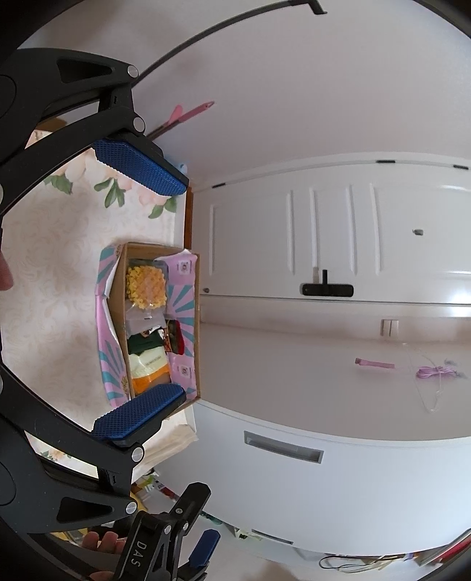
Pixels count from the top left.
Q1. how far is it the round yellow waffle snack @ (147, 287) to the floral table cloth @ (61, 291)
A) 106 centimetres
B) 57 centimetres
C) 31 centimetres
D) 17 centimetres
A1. D

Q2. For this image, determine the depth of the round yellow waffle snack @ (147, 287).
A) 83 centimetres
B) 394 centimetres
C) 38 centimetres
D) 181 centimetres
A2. C

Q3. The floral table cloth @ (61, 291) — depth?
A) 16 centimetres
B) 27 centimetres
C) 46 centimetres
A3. B

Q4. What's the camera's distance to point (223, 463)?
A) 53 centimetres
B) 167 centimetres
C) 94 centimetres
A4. A

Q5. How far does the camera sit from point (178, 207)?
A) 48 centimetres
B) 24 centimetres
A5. A

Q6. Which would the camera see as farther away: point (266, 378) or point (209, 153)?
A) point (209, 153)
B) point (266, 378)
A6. A

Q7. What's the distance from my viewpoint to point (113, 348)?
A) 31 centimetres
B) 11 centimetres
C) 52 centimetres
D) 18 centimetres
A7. A

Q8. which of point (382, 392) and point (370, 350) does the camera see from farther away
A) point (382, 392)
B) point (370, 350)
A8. B

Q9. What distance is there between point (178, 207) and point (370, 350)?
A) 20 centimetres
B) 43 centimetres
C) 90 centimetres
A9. C

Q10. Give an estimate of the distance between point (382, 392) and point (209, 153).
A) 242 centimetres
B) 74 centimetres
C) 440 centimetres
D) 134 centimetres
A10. D

